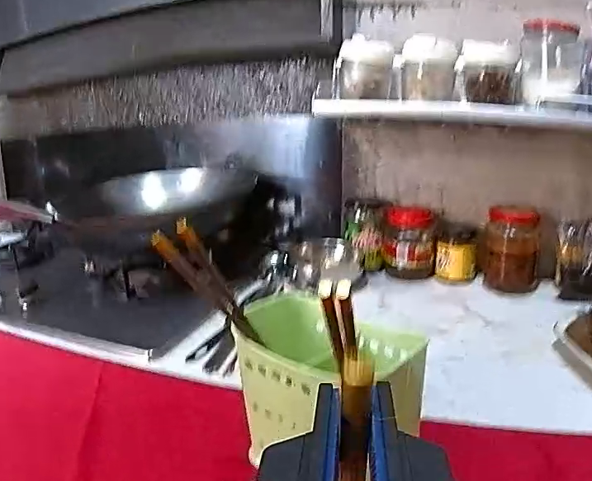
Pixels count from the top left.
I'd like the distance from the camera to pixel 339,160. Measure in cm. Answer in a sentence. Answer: The depth of pixel 339,160 is 88.0 cm.
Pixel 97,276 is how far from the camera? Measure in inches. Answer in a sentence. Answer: From the lens, pixel 97,276 is about 33.9 in away.
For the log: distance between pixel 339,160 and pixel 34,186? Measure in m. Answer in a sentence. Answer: The Euclidean distance from pixel 339,160 to pixel 34,186 measures 0.813 m.
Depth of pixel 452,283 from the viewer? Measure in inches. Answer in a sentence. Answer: In this image, the depth of pixel 452,283 is roughly 31.7 in.
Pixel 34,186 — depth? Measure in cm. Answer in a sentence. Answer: Seen from the camera, pixel 34,186 lies at a depth of 118.7 cm.
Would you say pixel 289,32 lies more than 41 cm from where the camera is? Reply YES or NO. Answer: YES
